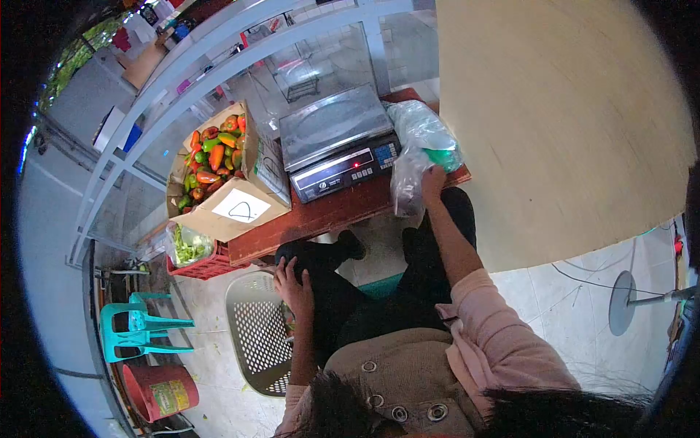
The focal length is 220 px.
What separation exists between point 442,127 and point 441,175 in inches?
8.14

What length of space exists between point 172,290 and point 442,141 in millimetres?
2012

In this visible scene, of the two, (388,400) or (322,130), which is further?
(322,130)

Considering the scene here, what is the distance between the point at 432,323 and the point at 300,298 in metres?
0.295

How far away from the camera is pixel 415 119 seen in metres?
0.665

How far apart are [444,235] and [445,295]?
13.1 cm

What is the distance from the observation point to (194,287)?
1.183 m

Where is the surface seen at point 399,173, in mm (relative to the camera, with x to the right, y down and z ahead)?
(104, -106, 571)

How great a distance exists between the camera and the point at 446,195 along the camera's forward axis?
1.834 ft

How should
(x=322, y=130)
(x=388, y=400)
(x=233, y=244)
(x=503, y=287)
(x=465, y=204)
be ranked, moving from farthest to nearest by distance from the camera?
(x=503, y=287) > (x=233, y=244) > (x=322, y=130) > (x=465, y=204) > (x=388, y=400)

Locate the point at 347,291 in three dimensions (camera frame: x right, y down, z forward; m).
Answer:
(-0.034, 0.216, 0.607)

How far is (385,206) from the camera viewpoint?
65.9 centimetres

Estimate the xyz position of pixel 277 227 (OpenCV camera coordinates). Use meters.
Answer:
(-0.269, 0.043, 0.701)

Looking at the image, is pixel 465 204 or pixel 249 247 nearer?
pixel 465 204

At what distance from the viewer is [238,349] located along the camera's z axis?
0.625 meters

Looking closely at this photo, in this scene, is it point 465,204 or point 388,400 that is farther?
point 465,204

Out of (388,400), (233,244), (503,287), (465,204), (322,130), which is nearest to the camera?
(388,400)

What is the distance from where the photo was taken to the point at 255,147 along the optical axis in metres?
0.533

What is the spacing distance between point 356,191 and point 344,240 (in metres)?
0.388

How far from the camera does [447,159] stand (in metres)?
0.660

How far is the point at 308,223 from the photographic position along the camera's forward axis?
68.3 cm

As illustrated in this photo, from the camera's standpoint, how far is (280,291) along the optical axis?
514mm

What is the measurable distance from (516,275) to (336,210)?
35.40 inches
